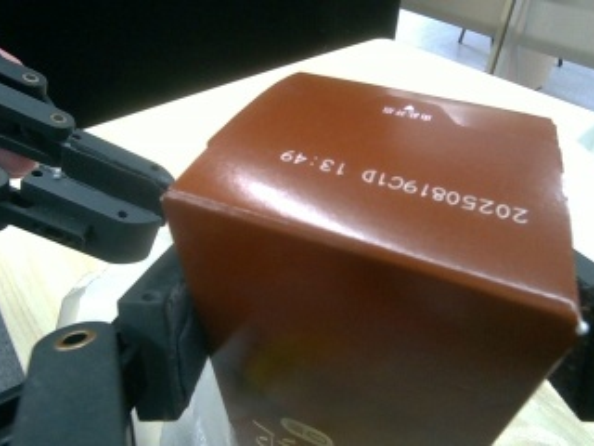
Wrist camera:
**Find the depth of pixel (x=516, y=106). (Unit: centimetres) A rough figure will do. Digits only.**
47

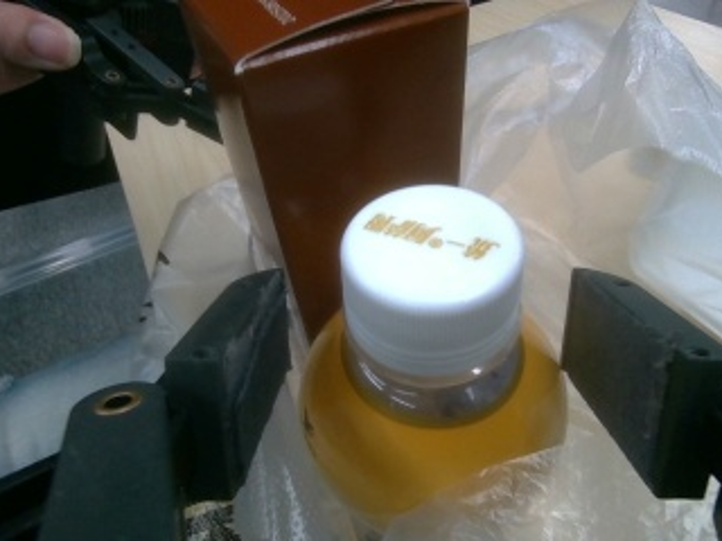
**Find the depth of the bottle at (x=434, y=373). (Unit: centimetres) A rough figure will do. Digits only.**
8

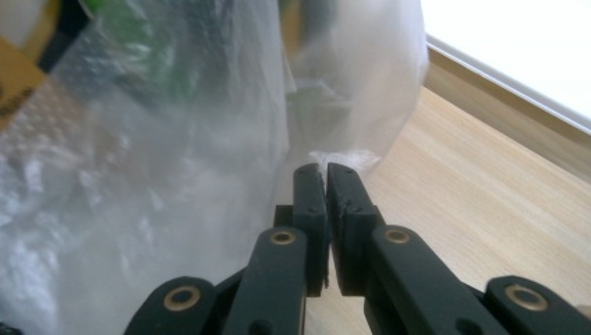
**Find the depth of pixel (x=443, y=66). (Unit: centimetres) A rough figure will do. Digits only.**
18

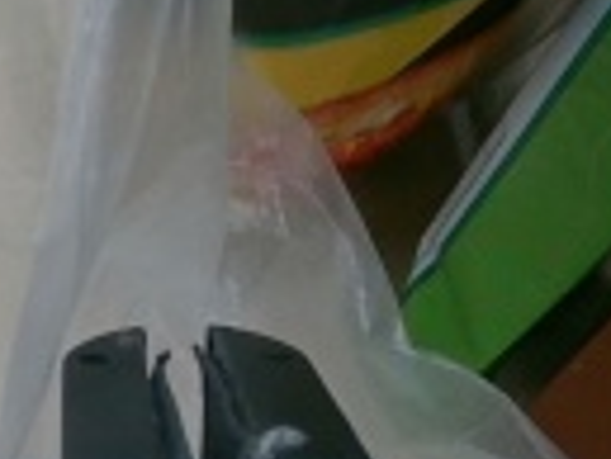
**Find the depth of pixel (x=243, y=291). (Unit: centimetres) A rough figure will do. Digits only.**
18

